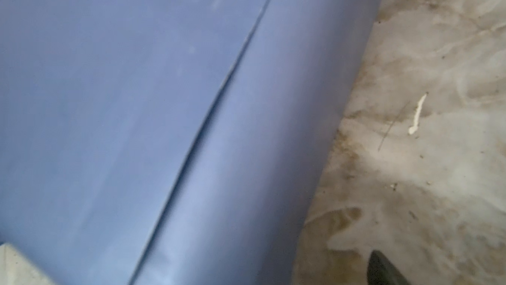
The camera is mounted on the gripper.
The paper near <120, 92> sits 76 millimeters from the gripper's fingertips.
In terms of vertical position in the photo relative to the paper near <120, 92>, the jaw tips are further down.
